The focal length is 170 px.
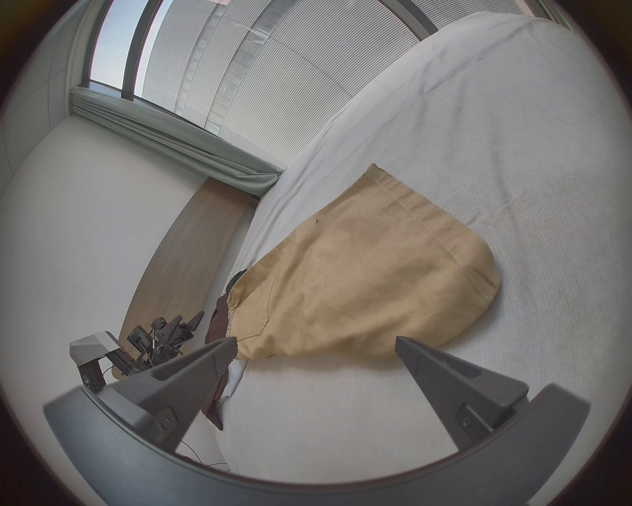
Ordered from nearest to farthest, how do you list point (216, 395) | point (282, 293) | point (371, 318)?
point (371, 318) → point (282, 293) → point (216, 395)

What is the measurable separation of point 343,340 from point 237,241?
1.16 metres

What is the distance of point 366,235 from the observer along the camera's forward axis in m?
0.19

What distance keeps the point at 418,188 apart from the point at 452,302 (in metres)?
0.13

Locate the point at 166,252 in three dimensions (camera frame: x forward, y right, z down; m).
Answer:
(0.808, -0.877, -0.009)

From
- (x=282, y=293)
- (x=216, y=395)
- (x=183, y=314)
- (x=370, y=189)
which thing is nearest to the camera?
(x=370, y=189)

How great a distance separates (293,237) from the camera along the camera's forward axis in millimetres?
320

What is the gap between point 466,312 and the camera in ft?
0.28

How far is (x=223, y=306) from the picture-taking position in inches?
21.23

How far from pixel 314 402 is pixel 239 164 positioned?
1.33 metres

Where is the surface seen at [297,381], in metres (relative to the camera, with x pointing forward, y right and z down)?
(0.190, -0.022, 0.165)

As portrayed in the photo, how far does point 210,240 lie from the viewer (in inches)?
39.38

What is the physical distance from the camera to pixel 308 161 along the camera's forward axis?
665 millimetres

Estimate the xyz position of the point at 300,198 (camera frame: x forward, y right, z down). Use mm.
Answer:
(505, -44, -169)

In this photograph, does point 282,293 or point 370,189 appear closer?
point 370,189

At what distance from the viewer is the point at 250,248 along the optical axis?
74.8 cm

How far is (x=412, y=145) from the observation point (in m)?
0.20

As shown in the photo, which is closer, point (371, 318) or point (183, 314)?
point (371, 318)

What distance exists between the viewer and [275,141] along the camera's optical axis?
103.7cm

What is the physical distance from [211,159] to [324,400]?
137.3 cm

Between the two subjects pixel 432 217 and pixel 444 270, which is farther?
pixel 432 217

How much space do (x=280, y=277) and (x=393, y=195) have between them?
220 millimetres

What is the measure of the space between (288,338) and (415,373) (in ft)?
0.54
